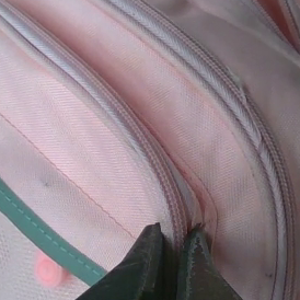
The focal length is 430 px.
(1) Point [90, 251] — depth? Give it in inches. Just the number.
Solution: 6.1
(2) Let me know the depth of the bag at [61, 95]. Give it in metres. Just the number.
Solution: 0.164
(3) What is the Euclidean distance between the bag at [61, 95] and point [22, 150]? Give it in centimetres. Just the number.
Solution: 3.0
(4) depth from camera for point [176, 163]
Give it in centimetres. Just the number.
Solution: 15.0
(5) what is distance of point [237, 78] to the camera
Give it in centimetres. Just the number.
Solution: 15.6
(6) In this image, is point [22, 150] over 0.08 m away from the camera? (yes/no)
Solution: yes
